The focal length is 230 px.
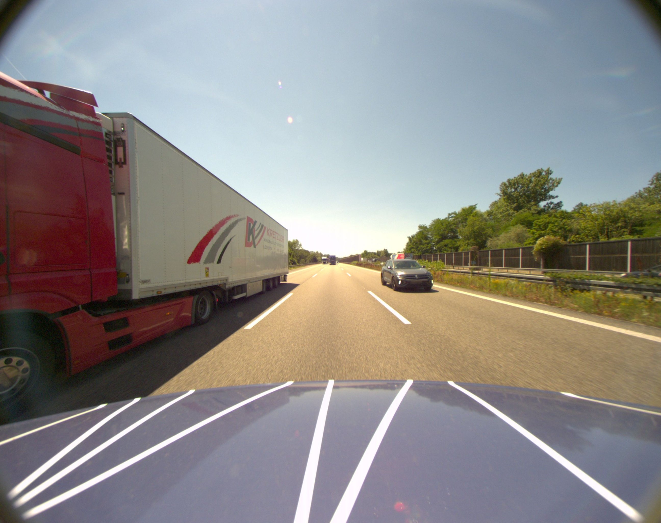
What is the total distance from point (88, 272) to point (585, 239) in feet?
151

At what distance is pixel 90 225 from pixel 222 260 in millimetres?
3665

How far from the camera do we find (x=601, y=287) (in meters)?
7.07

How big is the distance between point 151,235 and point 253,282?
5494 mm

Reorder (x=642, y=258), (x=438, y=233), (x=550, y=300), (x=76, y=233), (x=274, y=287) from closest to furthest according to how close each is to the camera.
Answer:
(x=76, y=233), (x=550, y=300), (x=274, y=287), (x=642, y=258), (x=438, y=233)

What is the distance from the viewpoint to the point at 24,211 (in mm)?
2536

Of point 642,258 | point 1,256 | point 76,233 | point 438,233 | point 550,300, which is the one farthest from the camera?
point 438,233

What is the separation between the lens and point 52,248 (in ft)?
9.04

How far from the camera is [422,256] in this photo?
244 feet

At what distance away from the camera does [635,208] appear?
3179 cm

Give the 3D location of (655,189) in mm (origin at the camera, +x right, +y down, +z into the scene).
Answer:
(80458, -18504, 57677)

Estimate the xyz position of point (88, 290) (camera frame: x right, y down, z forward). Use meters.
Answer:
(-3.30, 0.35, 3.15)

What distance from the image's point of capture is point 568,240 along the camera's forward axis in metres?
33.2

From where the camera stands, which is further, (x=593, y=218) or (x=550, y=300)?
(x=593, y=218)

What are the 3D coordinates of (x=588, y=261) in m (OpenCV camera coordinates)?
(29.13, -0.26, 26.30)

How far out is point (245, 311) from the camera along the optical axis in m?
8.07

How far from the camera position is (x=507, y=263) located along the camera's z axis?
38.2 meters

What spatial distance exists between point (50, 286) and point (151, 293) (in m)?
1.46

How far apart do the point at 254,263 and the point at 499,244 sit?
4959 cm

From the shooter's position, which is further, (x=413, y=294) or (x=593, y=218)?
(x=593, y=218)

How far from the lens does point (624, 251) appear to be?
22772 mm

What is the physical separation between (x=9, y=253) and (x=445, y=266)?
20106mm

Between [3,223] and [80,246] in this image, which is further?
[80,246]
